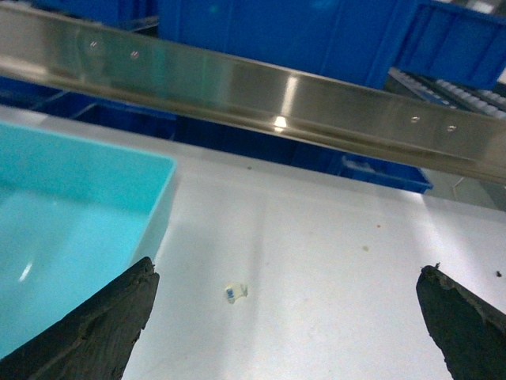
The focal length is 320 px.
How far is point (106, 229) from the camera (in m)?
0.40
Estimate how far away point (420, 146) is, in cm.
48.1
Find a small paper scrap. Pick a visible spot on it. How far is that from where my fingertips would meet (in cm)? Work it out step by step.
Where the fingertips would meet: pixel (287, 269), depth: about 10.1 cm
Small paper scrap: pixel (236, 292), depth: about 36.6 cm
Forward = object depth - fingertip depth = 36.6 - 10.1 = 26.5 cm
Right of the fingertips: about -3.6 cm
Down from the fingertips: about 8.6 cm
Straight-line distance = sqrt(forward^2 + right^2 + down^2) = sqrt(26.5^2 + (-3.6)^2 + 8.6^2) = 28.1 cm
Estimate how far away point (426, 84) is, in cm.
85.5
